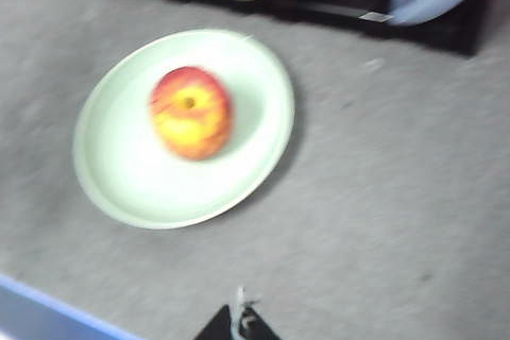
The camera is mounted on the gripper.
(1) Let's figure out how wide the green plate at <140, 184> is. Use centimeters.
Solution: 20.9 cm
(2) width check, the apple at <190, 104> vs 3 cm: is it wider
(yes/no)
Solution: yes
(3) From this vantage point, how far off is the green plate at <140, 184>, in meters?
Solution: 0.441 m
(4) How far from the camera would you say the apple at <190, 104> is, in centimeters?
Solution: 39.0 cm
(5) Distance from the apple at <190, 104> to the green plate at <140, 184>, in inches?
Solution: 3.7 in
